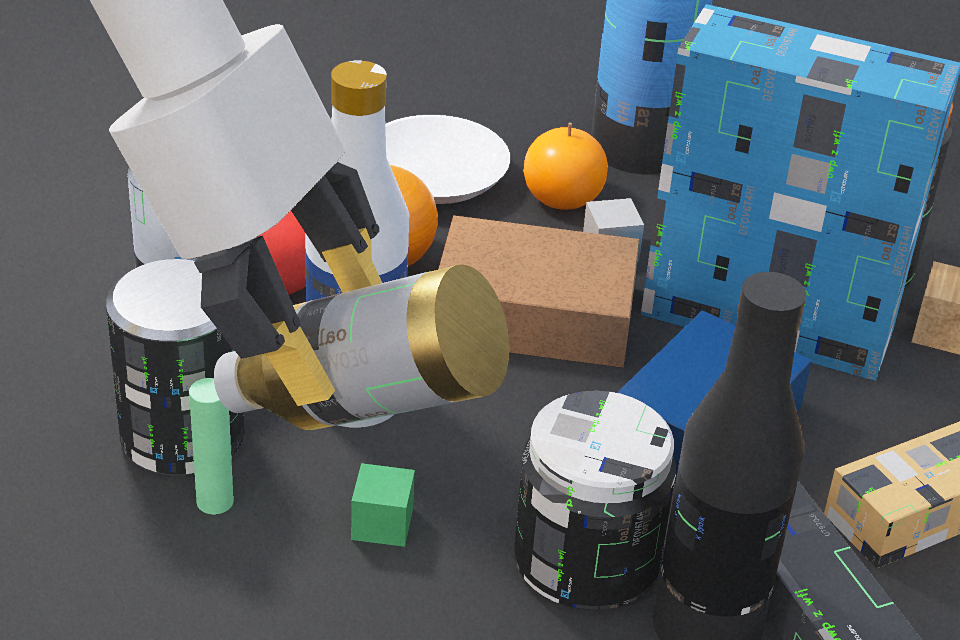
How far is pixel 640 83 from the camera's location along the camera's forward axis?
1.252 m

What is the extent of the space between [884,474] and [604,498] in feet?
0.640

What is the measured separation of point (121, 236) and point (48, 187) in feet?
0.272

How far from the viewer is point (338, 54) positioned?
4.642ft

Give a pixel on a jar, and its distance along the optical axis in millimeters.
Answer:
[594, 500], 900 millimeters

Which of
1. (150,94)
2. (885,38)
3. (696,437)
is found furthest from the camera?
(885,38)

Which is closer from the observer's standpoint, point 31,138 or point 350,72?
point 350,72

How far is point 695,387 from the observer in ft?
3.429

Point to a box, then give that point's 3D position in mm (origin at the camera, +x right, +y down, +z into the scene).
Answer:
(796, 178), at (193, -86, 1058)

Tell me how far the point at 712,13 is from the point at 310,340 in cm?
41.4

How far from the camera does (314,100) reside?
0.776 meters

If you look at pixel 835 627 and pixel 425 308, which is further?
pixel 835 627

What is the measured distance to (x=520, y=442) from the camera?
3.473 feet

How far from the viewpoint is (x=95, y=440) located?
1040 mm

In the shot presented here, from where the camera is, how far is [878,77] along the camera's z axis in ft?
3.346

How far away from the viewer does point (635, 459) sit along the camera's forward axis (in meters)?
0.909

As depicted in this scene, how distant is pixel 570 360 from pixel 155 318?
0.290m

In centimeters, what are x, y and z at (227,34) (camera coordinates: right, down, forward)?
(-10.7, -12.1, 73.6)

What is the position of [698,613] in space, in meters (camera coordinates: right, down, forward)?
(0.114, 0.153, 0.905)
